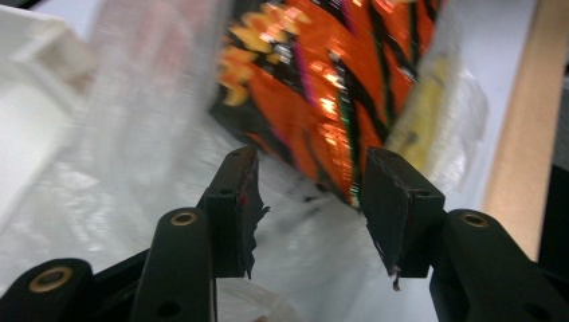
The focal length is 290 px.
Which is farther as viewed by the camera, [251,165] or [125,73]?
[125,73]

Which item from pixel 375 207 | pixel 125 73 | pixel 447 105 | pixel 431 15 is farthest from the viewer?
pixel 125 73

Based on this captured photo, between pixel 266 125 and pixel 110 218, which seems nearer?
pixel 266 125

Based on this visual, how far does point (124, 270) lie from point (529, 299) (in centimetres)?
7.9

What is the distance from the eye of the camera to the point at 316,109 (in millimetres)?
128

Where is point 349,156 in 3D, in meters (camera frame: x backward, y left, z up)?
(-0.126, -0.028, 0.002)

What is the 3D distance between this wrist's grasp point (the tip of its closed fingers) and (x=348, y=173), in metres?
0.017

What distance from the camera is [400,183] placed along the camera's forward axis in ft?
0.254

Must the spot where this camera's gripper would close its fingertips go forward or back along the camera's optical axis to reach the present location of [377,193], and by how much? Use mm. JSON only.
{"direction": "back", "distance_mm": 24}

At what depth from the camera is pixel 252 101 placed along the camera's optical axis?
140mm

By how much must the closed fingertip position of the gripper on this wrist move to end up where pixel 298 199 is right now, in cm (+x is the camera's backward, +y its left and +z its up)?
(-5.2, 0.2, -1.4)

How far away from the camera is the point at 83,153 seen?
0.680 feet

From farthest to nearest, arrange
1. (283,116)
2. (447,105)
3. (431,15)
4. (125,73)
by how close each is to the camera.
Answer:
(125,73), (447,105), (431,15), (283,116)

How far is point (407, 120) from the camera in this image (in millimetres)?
151

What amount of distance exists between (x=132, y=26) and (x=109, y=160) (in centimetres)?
17.9

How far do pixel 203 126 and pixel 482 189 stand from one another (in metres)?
0.177

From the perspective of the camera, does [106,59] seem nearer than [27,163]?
No

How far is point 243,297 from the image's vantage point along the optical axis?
14.4cm

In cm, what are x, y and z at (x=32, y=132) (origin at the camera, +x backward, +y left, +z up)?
(-22.7, 19.8, 2.3)

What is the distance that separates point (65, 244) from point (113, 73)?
15.6cm

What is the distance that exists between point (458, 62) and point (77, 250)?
0.283 metres

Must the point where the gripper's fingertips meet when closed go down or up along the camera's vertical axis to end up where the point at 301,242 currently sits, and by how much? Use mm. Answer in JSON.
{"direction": "down", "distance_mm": 36}

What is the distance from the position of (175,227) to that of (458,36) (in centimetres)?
25.5

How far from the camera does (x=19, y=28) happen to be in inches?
6.85

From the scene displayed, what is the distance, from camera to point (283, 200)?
0.544 ft

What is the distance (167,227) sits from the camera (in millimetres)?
68

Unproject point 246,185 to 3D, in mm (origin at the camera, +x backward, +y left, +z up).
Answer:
(-84, 11, -7)
